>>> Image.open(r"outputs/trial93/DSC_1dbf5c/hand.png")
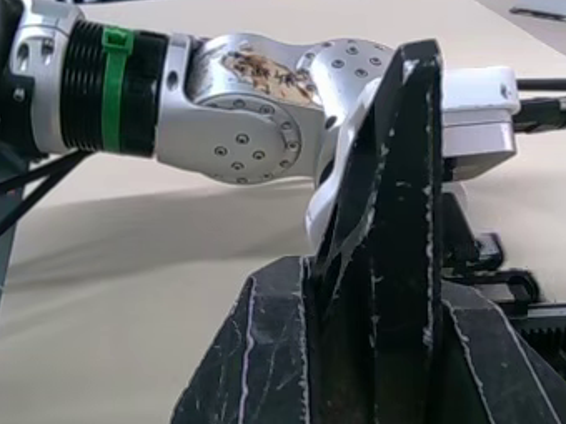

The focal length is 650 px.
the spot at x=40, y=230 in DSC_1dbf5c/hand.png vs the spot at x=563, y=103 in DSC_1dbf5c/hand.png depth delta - 6 in
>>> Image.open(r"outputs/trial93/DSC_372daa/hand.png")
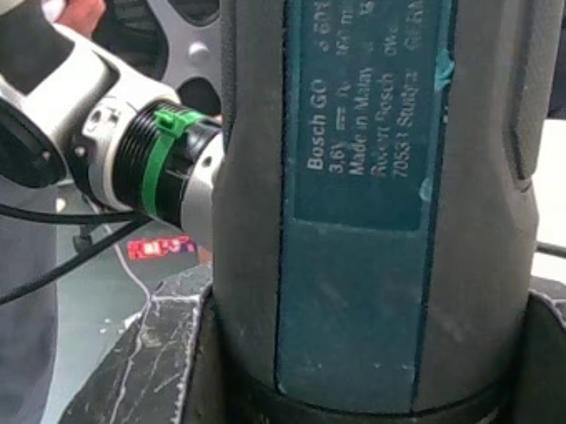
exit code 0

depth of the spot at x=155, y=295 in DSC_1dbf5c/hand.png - 12 in
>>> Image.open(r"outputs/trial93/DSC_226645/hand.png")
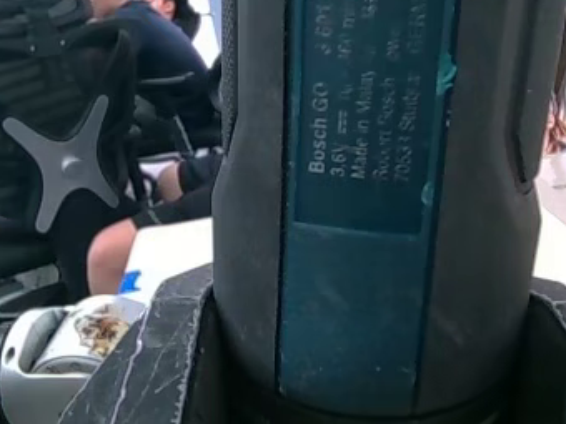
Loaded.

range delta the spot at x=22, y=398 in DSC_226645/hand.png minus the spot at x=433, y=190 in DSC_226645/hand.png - 9 in
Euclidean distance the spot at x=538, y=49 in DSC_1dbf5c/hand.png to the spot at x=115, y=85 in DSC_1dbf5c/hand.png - 14 in
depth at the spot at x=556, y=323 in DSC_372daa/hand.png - 3 in
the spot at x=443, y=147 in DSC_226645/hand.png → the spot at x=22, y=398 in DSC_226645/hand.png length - 11 in
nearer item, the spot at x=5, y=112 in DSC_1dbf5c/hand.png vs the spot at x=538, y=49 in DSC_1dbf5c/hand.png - the spot at x=5, y=112 in DSC_1dbf5c/hand.png
